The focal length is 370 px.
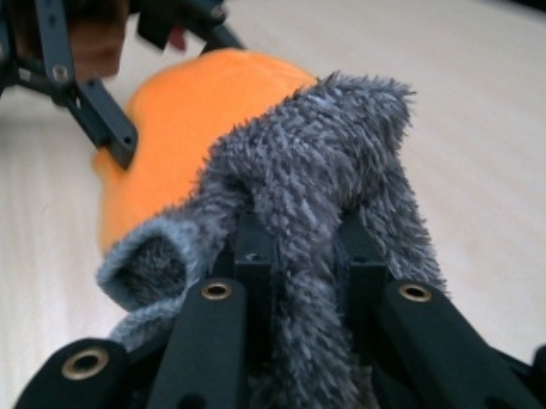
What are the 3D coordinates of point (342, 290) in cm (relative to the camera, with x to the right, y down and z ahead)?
(1.4, 1.8, 7.6)

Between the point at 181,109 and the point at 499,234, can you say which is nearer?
the point at 181,109

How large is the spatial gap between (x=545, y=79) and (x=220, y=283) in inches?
16.06

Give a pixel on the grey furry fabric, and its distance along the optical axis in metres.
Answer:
(314, 161), 0.082 metres

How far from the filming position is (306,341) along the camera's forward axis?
0.072 m

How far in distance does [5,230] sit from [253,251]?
0.221 metres

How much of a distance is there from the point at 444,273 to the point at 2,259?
250 mm

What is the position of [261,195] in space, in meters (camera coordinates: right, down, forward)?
(-0.003, -0.002, 0.085)

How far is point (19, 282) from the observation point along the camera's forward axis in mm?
198

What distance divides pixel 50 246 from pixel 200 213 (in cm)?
17.4

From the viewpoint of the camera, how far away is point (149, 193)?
116mm

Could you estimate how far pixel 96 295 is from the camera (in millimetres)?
193

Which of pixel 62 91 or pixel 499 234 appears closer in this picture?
pixel 62 91

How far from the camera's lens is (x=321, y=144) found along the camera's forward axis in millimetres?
84

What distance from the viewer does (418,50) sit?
0.398 m

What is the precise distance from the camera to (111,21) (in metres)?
0.183

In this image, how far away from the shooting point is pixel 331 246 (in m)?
0.080

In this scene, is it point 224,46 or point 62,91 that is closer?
point 62,91
